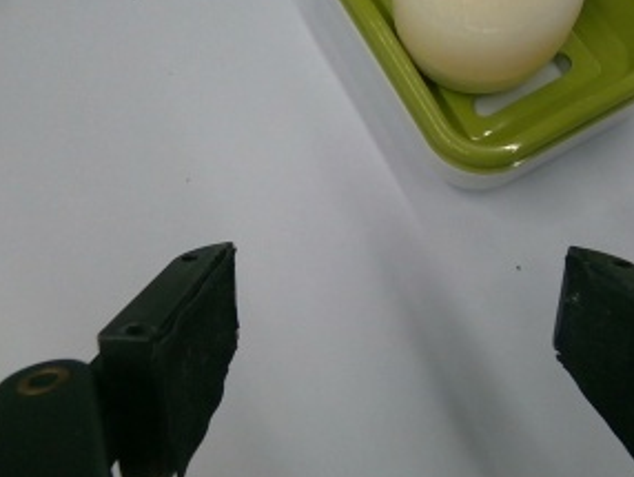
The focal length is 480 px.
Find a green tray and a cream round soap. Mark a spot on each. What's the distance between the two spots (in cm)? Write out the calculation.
Green tray: pixel (621, 49), depth ≈ 17.4 cm
Cream round soap: pixel (486, 21), depth ≈ 15.3 cm
Offset across the image ≈ 5.6 cm
Depth offset = 17.4 - 15.3 = 2.1 cm
Distance = sqrt(offset across the image^2 + depth offset^2) = sqrt(5.6^2 + 2.1^2) = 6.0 cm
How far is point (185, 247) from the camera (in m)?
0.20
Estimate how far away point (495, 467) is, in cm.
16.9
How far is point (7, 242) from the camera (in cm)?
20.7
